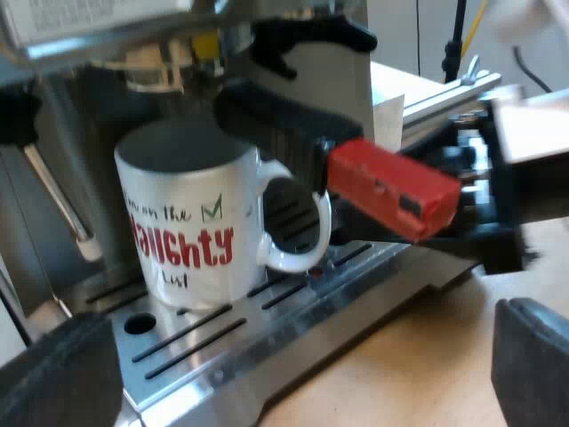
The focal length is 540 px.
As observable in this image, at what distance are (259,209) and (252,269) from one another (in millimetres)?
40

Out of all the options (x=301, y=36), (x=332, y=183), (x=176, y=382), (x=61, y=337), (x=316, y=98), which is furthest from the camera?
(x=316, y=98)

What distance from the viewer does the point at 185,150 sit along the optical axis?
0.991ft

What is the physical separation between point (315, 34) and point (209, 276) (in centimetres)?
16.7

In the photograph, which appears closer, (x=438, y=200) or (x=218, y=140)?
(x=438, y=200)

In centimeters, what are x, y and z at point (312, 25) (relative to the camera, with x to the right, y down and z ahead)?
(1.3, -12.7, 34.1)

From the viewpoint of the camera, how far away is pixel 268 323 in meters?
0.326

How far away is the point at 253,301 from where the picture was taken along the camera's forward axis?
0.340 m

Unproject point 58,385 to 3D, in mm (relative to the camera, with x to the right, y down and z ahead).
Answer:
(-41, 28, 95)

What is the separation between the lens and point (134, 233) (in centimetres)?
31.8

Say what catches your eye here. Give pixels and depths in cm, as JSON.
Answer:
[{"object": "wooden table", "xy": [400, 356], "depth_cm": 37.3}, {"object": "espresso machine", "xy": [80, 22], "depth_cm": 18.4}, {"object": "metal holder", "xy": [156, 76], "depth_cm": 25.4}, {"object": "drip tray", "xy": [222, 342], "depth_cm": 31.5}]

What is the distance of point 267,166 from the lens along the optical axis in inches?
12.36

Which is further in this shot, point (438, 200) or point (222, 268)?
point (222, 268)

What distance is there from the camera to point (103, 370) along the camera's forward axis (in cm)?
11.3

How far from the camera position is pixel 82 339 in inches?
4.08

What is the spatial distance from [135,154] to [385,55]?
1.225m

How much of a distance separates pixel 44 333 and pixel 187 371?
9.7 centimetres

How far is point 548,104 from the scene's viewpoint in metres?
0.258
